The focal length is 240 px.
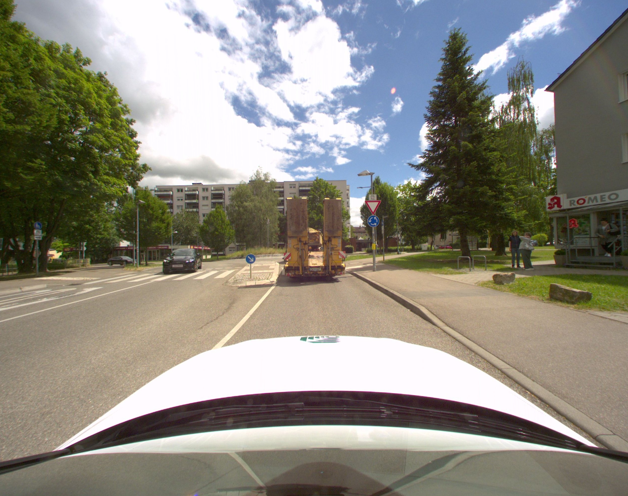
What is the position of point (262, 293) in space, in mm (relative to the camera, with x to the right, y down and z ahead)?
(-1691, 1473, 7937)

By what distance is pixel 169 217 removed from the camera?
24.5 metres

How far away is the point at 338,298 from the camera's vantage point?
23.2ft

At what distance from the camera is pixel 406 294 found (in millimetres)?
6613

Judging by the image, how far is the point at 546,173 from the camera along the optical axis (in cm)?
2064

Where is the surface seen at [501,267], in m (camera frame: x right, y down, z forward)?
(9.12, 0.94, 11.67)

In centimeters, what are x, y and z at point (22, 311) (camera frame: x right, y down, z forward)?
(-752, 160, 631)

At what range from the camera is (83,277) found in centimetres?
1379

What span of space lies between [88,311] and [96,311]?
196mm

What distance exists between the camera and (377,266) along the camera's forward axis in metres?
14.7

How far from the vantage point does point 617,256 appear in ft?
32.0

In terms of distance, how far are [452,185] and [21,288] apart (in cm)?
2244

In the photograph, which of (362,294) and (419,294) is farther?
(362,294)

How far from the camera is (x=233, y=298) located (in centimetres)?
724

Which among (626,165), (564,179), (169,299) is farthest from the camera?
(564,179)

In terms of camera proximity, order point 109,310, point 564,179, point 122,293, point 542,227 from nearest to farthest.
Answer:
1. point 109,310
2. point 122,293
3. point 564,179
4. point 542,227

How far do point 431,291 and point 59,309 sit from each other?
10219 mm

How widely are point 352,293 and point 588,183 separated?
1410 centimetres

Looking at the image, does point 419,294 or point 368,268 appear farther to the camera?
point 368,268

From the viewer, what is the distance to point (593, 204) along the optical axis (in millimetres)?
11467

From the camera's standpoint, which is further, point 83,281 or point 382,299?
point 83,281

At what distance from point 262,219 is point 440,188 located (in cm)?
4197

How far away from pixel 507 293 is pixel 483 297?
33.7 inches
